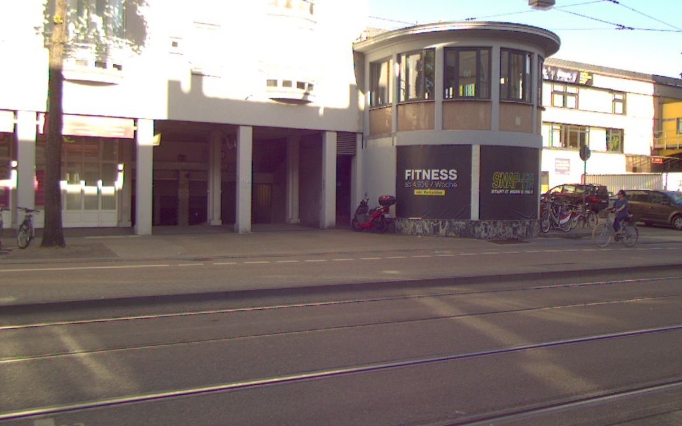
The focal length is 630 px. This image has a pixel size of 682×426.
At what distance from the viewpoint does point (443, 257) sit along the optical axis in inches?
542

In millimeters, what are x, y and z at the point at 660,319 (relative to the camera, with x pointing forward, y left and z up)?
(7765, -3920, -1252)

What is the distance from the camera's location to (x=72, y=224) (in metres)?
20.7

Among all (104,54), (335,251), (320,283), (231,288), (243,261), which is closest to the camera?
(231,288)

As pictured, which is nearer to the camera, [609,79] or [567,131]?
[609,79]

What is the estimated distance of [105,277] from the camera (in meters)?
9.96

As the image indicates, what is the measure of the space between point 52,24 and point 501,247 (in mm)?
12320

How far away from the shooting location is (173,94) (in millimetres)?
19688

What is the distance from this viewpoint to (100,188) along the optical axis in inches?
867

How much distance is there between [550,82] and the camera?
1864 inches

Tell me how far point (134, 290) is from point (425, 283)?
450cm

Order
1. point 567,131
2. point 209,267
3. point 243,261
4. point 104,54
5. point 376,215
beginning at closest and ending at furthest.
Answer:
point 209,267
point 243,261
point 104,54
point 376,215
point 567,131

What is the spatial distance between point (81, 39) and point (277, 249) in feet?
28.0

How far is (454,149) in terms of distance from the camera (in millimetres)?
20260

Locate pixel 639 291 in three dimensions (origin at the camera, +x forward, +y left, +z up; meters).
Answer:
(9.90, -4.68, -1.18)

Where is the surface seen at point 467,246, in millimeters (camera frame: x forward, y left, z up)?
(17028, -3434, -856)

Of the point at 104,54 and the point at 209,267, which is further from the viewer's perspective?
the point at 104,54

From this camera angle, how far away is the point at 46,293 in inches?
322

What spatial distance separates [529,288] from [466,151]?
10603 mm

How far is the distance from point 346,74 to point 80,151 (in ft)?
31.6

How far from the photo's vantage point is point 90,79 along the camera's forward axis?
18.4m

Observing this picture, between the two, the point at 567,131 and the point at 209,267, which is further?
the point at 567,131

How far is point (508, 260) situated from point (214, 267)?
5.86m
